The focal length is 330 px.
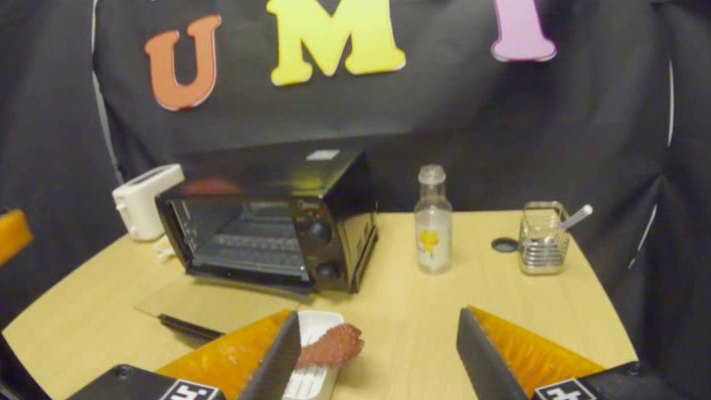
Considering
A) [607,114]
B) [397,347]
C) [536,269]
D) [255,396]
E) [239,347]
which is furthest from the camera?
[607,114]

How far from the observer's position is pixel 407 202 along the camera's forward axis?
2.767ft

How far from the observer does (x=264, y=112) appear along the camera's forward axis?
82.3cm

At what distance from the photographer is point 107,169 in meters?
0.911

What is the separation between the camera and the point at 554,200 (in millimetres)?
730

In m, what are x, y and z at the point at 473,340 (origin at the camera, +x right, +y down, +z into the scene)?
(0.050, 0.070, 0.122)

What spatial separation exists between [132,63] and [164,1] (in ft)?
0.874

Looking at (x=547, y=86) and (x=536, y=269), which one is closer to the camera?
(x=536, y=269)

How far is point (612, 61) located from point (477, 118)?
1.362 feet

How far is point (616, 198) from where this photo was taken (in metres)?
0.663

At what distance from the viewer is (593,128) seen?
0.622 metres

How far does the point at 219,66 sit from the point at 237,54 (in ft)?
0.231

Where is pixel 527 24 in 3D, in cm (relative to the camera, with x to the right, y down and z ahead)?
(39.9, -46.8, 57.2)

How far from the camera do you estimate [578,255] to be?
1.582 feet

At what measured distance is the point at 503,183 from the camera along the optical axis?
756 millimetres

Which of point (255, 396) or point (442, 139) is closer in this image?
point (255, 396)

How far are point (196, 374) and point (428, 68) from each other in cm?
76.9

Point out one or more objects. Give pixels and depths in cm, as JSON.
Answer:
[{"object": "food", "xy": [332, 347], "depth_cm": 29.3}, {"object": "worktop", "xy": [423, 383], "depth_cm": 31.4}]
